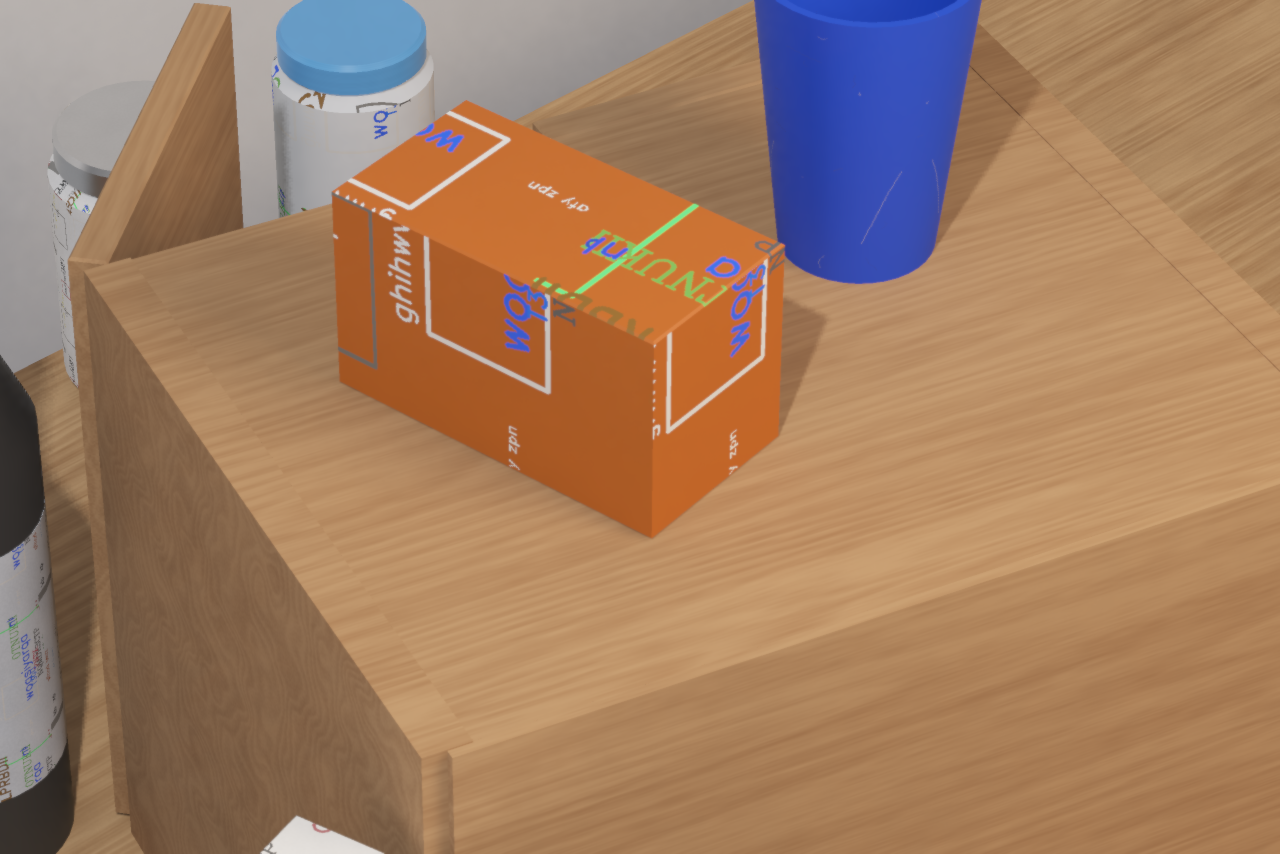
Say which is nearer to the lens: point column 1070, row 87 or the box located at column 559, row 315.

box located at column 559, row 315

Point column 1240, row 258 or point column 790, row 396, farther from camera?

point column 1240, row 258

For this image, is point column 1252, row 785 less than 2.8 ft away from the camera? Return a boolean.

False

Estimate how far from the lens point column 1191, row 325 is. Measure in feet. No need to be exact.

5

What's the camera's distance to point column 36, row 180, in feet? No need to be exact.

7

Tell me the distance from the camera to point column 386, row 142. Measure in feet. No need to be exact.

6

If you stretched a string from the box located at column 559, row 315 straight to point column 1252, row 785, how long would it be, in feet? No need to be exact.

1

